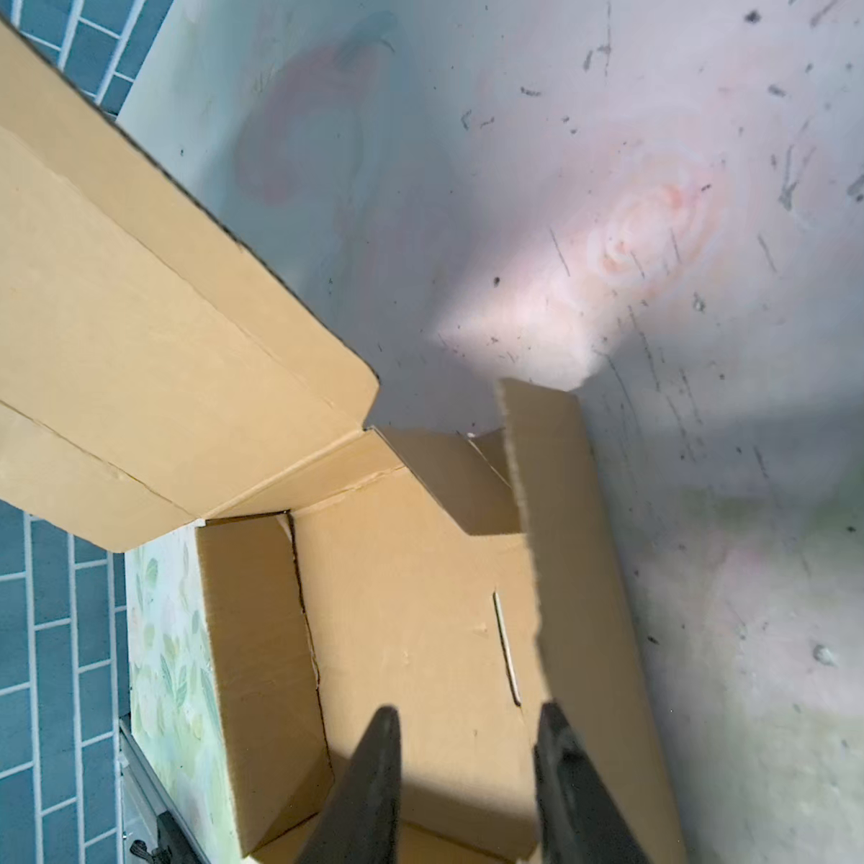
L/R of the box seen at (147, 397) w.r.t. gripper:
Left.
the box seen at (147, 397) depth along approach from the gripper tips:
0.108 metres.
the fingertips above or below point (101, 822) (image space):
Above.
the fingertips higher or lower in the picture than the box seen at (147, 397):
Lower.
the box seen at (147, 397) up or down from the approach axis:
Up.
